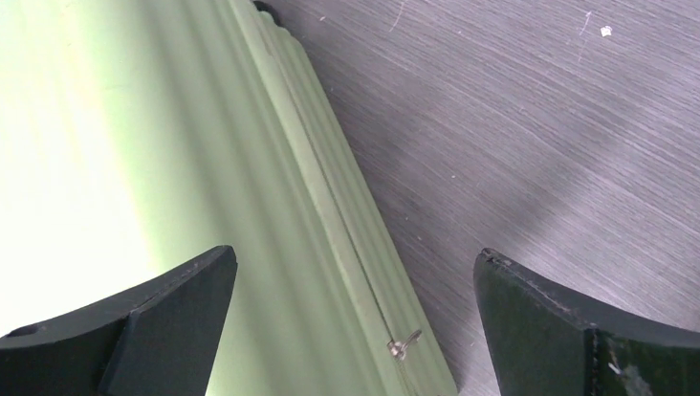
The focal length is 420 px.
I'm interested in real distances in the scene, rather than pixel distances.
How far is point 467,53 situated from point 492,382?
11.42 inches

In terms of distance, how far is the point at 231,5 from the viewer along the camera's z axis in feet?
0.971

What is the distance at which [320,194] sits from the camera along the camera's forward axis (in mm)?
270

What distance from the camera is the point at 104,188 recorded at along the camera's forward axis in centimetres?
20.0

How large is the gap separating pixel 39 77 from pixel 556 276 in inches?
14.81

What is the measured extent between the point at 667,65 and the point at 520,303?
0.302m

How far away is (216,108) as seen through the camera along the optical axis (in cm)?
23.3

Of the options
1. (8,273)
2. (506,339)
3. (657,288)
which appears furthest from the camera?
(657,288)

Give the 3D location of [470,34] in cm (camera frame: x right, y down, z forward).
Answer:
(10.7, -14.4, 36.5)

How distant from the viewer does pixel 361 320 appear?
245 millimetres

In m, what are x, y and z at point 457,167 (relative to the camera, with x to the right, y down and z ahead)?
(0.097, -0.027, 0.369)

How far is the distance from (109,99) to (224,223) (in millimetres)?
84

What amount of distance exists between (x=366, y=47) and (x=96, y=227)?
0.299 metres

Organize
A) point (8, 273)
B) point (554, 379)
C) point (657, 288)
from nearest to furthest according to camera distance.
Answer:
point (554, 379)
point (8, 273)
point (657, 288)

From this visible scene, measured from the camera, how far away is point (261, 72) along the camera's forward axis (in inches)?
11.17

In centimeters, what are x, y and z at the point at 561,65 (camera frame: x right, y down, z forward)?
(17.3, -10.8, 33.3)

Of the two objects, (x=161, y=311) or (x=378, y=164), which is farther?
(x=378, y=164)

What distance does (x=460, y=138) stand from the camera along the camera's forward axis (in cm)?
36.9

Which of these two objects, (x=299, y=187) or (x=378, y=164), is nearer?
(x=299, y=187)

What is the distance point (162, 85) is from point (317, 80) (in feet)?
0.697

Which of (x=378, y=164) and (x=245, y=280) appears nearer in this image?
(x=245, y=280)

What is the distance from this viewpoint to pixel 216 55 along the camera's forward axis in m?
0.254

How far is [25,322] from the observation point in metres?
0.230
